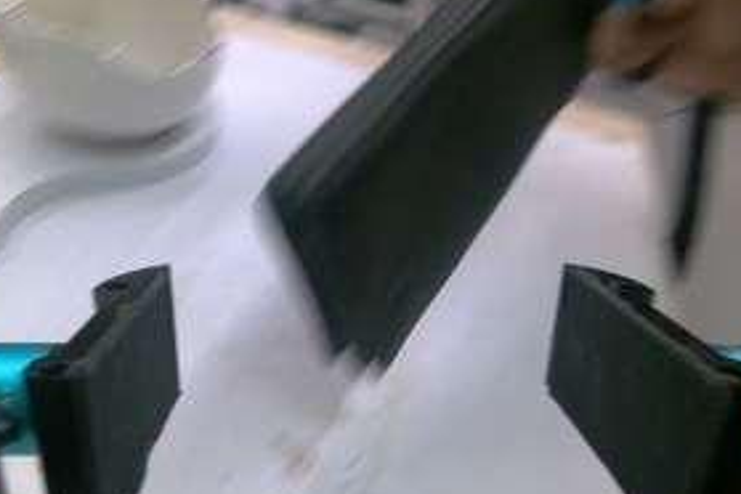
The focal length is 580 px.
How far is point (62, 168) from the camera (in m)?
0.339
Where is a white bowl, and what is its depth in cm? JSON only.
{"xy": [131, 73], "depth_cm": 31.1}
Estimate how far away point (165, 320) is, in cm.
10.1
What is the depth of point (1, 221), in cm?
30.3
